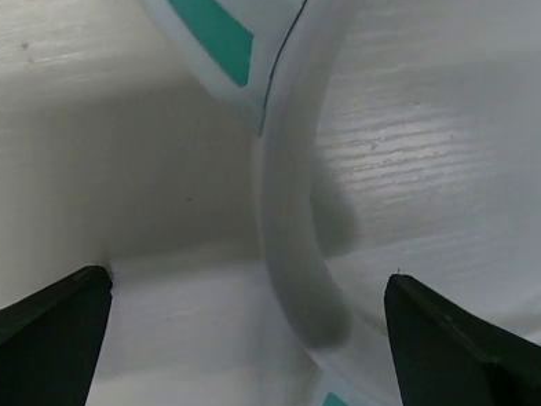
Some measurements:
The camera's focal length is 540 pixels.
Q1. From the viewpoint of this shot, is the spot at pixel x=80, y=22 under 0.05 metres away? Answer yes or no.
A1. no

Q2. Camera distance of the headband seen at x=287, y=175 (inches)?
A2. 5.8 inches

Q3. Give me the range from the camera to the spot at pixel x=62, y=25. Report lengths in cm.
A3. 12.2 centimetres

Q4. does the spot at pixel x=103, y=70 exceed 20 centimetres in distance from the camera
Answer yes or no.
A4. no

